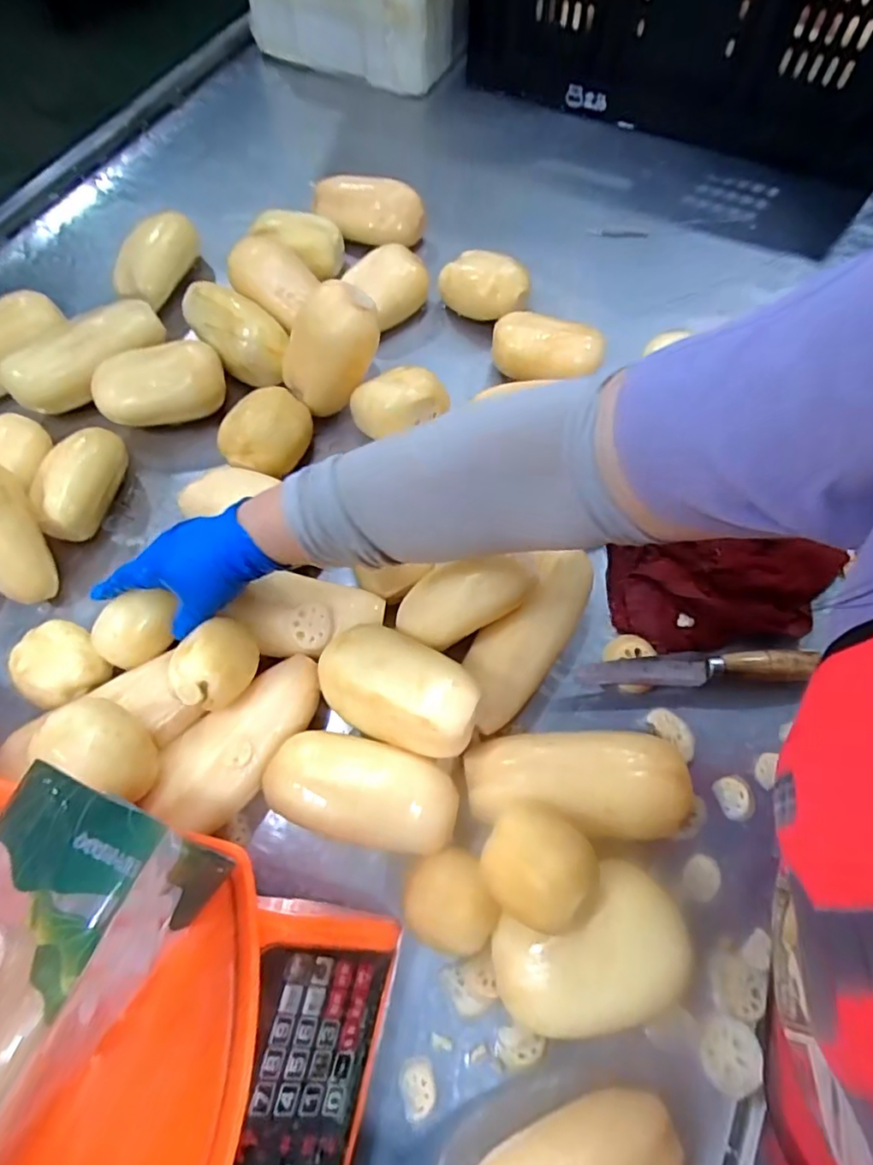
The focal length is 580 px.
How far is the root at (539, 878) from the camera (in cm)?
37.4
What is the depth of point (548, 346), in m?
0.588
